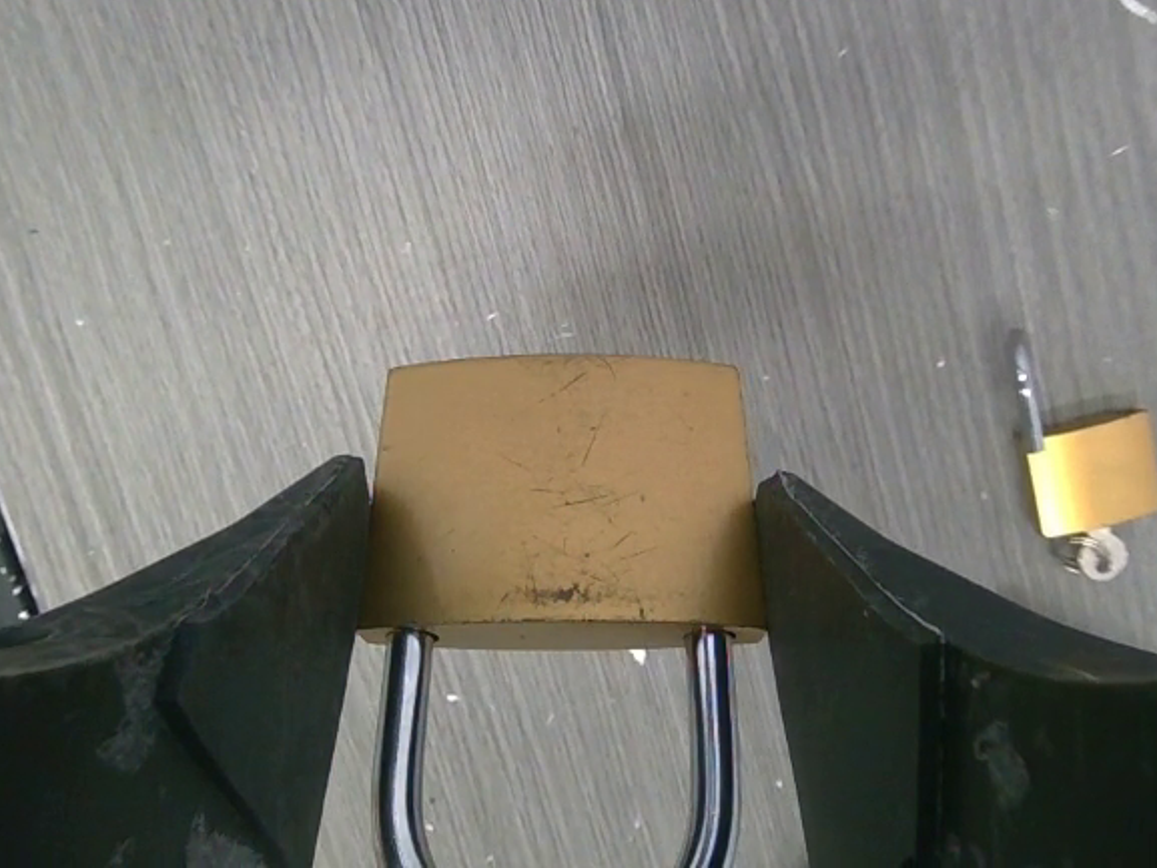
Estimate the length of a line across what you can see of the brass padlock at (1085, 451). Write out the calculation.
Real size ≈ 3.8 cm
Endpoints: (1028, 462), (1154, 440)
Size in pixels = √((1154 − 1028)² + (462 − 440)²) = 128 px
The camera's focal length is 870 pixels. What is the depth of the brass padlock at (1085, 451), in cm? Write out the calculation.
Depth = focal length × real size / size in pixels = 870 × 3.8 / 128 = 25.8 cm
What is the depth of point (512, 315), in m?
0.266
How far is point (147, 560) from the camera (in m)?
0.284
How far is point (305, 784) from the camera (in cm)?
11.1
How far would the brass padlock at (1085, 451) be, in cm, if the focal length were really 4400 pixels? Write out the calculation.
Depth = focal length × real size / size in pixels = 4400 × 3.8 / 128 = 130.6 cm
